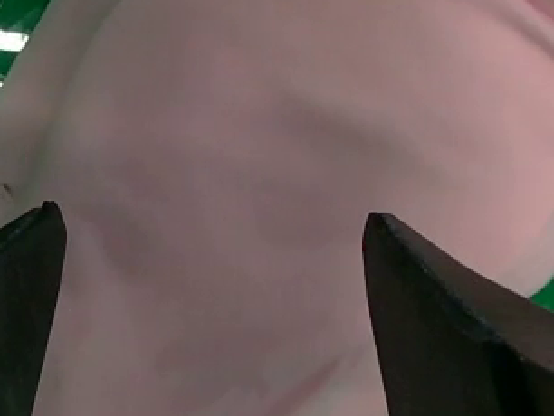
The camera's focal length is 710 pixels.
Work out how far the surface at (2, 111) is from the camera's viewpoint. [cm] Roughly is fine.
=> Looking through the camera, the surface at (2, 111) is about 19 centimetres away.
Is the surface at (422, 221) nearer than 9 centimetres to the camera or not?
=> No
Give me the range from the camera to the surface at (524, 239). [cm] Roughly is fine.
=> The estimated depth of the surface at (524, 239) from the camera is 20 centimetres.
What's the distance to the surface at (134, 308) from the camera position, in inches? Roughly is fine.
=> The distance from the camera to the surface at (134, 308) is 8 inches.
